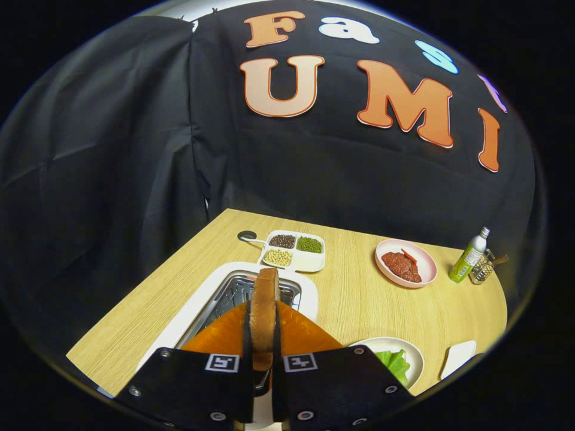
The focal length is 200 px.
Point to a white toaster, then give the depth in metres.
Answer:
(210, 299), 0.168 metres

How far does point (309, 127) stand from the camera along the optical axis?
0.634 metres

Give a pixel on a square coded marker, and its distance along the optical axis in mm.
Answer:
(222, 362), 54 mm

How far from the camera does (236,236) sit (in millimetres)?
542

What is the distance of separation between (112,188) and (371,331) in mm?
893

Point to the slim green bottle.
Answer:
(469, 257)

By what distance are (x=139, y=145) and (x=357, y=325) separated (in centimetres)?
90.8

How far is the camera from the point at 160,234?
2.388 ft

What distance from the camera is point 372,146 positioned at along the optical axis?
588 mm

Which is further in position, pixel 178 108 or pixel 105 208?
pixel 178 108

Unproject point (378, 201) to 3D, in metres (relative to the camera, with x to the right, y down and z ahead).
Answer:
(0.342, -0.062, 0.676)

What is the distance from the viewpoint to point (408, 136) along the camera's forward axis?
517 millimetres

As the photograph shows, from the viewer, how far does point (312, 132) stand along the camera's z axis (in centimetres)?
64.1

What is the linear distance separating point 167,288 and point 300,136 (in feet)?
2.233

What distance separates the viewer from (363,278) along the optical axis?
1.411 ft

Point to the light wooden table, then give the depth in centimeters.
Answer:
(353, 299), 36.6 centimeters

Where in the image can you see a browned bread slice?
(264,311)

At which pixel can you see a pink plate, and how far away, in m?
(406, 263), 0.435 m

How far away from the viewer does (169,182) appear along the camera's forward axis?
697mm

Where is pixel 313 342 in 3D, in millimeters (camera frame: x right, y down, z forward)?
(16, 75, 82)

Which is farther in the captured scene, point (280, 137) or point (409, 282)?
point (280, 137)

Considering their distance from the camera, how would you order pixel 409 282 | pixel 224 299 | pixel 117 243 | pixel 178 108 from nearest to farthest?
1. pixel 224 299
2. pixel 409 282
3. pixel 117 243
4. pixel 178 108

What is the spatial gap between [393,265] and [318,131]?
54.4 cm
